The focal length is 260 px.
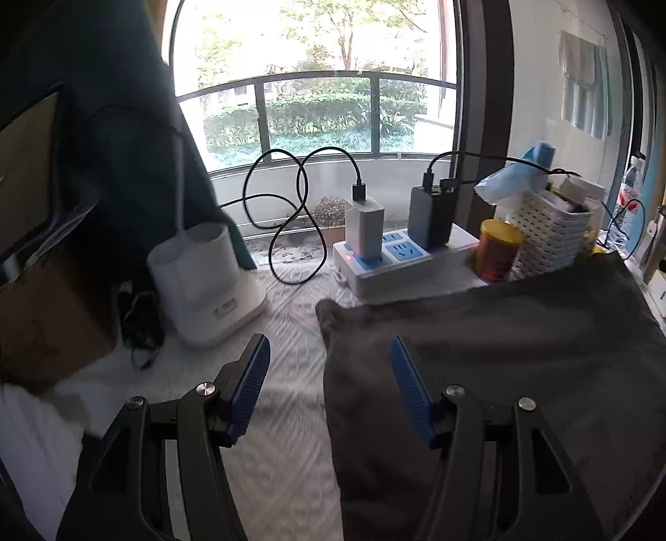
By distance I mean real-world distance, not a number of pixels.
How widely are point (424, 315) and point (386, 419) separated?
0.121m

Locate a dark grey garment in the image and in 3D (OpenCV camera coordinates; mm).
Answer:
(500, 353), at (145, 66, 177)

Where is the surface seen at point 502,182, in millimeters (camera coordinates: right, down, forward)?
(195, -106, 229)

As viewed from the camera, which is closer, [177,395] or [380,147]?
[177,395]

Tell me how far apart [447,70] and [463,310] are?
7.775ft

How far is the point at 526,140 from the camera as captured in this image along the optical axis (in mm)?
1403

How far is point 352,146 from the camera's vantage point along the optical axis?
1.647 m

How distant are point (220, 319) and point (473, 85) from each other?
0.445 meters

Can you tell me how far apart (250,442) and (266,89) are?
5.794 feet

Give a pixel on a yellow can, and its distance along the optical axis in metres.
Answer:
(498, 249), 0.247 metres

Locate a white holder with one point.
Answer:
(204, 282)

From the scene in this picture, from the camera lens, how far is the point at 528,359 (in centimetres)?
16.9

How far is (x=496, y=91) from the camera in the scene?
234mm

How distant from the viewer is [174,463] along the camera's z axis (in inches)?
4.77

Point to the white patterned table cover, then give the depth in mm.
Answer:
[287, 436], 152 mm

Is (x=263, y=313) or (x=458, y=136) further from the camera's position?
(x=458, y=136)

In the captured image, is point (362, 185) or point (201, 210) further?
point (362, 185)

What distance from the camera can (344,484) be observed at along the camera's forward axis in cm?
11.6

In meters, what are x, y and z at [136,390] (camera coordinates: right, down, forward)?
(-0.172, 0.101, 0.160)

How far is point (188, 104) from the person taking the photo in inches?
46.97

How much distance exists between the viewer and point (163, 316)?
0.754 feet
